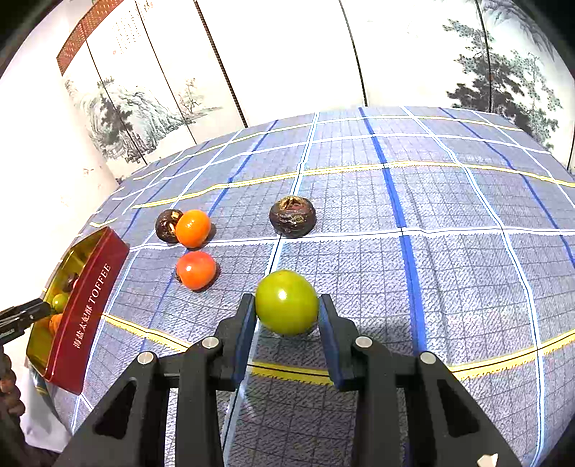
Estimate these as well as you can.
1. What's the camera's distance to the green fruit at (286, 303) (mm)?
About 108 mm.
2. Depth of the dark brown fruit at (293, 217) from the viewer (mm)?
The depth is 179 mm.
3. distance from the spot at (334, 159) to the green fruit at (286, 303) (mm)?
It's about 225 mm.
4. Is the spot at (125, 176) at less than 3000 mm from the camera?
yep
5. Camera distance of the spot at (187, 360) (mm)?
I'd estimate 65 mm.
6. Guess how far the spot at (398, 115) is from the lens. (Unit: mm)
351 mm.
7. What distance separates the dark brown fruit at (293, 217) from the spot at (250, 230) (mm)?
The distance is about 55 mm.
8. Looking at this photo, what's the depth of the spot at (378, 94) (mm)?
About 618 mm.
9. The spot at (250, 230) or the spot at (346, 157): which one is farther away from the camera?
Farther: the spot at (346, 157)
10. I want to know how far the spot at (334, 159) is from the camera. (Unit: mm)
It's about 271 mm away.
